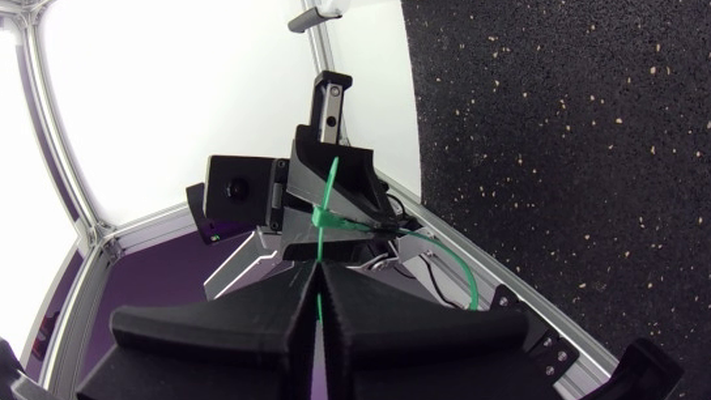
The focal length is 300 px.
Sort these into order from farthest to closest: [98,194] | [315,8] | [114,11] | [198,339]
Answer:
[98,194] → [114,11] → [315,8] → [198,339]

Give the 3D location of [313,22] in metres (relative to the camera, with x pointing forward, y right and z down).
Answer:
(0.246, -0.037, -0.169)

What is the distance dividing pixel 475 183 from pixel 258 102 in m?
0.567

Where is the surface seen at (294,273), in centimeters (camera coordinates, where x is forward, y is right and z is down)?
(8.2, -1.7, 2.1)

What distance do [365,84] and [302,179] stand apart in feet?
1.675

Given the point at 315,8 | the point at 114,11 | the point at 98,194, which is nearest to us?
the point at 315,8

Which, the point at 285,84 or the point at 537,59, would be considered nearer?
the point at 537,59

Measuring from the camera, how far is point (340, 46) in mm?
632

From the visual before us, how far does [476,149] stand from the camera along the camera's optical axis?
0.363m

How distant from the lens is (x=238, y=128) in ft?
2.327

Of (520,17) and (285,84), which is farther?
(285,84)

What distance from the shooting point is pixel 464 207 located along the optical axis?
1.405ft

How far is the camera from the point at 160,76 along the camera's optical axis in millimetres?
560

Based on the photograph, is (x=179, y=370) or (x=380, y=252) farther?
(x=380, y=252)

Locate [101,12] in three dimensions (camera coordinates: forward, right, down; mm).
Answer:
(406, -603, -458)

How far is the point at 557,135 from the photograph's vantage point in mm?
241

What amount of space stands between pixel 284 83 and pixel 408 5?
0.443 m

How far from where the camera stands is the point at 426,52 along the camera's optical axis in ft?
1.222

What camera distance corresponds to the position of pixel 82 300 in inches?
16.65

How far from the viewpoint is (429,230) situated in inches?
19.51

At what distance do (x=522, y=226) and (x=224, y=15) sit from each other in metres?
0.748

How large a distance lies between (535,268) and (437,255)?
0.653 ft

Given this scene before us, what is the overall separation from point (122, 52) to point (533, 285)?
93.3 cm
